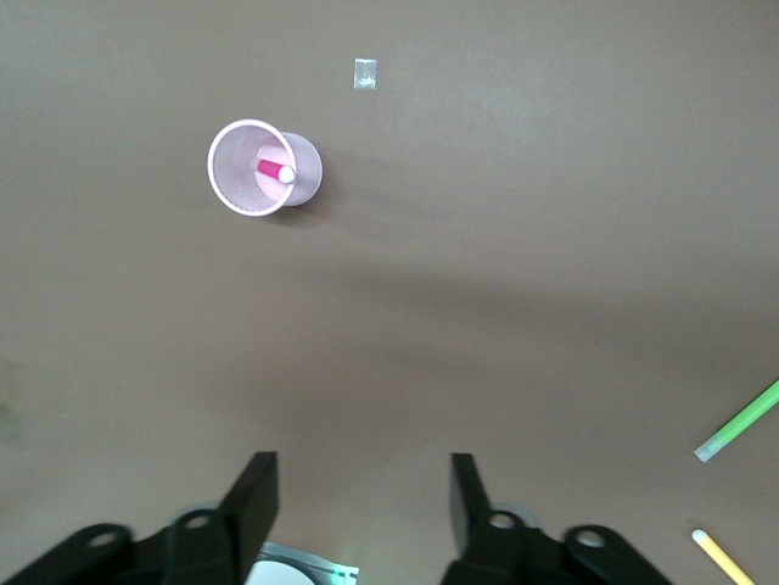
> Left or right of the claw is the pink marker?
Left
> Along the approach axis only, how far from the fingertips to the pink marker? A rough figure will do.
Roughly 28 centimeters
